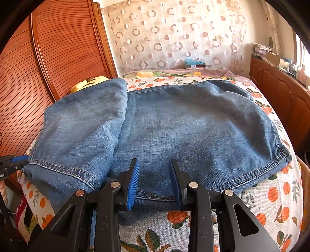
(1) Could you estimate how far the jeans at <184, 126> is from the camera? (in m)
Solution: 0.155 m
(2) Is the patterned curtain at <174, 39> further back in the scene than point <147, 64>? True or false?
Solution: False
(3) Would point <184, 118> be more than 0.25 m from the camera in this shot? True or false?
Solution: False
